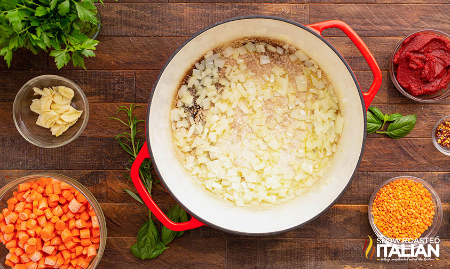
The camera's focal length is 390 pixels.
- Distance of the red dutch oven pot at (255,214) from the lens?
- Approx. 51.0 cm.
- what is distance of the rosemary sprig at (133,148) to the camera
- Approx. 51.5 cm.
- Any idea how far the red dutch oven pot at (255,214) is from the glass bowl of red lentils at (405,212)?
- Approx. 20.1 cm.
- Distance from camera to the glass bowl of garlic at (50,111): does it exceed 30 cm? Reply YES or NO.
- YES.
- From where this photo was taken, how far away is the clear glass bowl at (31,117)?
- Approx. 52.8 cm.
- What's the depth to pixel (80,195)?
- Approx. 51.0 cm.
